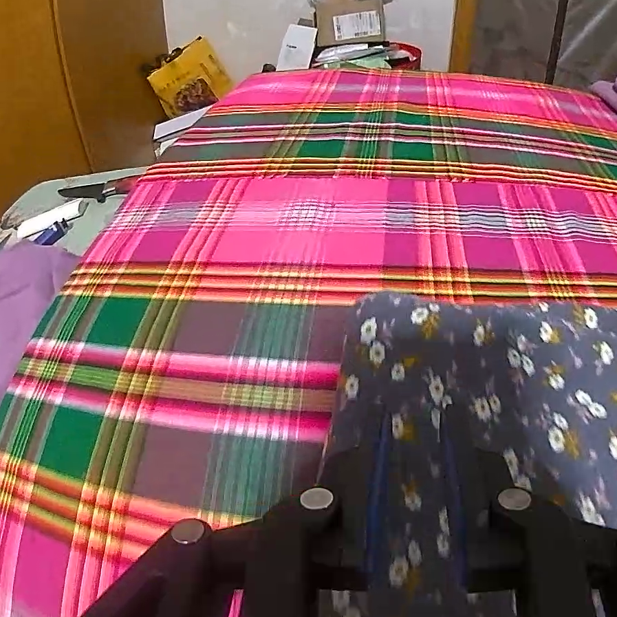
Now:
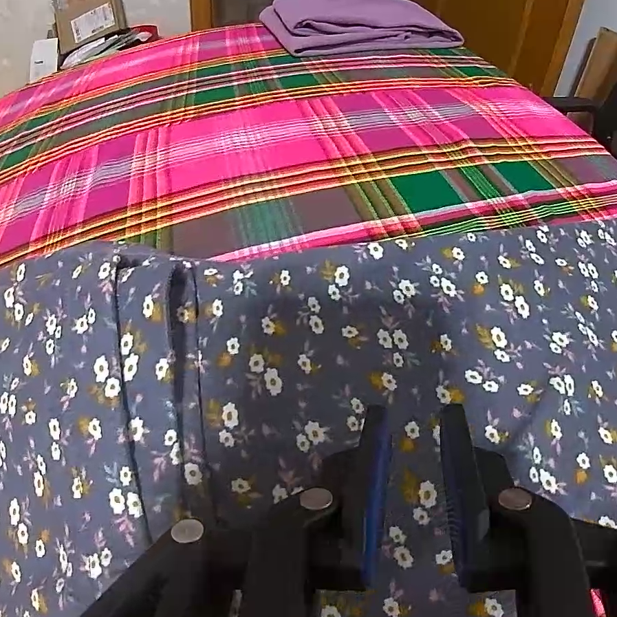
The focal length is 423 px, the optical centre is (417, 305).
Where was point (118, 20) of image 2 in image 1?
[382, 31]
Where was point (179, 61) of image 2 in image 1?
[549, 115]
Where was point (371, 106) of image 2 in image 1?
out of view
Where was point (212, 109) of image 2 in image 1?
out of view
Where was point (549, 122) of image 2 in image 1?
out of view
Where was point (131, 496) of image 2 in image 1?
out of view
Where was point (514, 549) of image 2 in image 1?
on the gripper
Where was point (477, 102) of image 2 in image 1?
out of view
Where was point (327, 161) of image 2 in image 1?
out of view
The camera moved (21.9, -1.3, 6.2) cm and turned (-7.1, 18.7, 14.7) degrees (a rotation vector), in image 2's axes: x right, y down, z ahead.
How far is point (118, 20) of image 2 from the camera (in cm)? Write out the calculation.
Same point in image 1: (382, 31)
Lens distortion: too large to triangulate
Estimated depth ≈ 76.4 cm
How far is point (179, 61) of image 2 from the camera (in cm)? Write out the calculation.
Same point in image 1: (549, 115)
Lens distortion: too large to triangulate
Estimated depth ≈ 37.3 cm
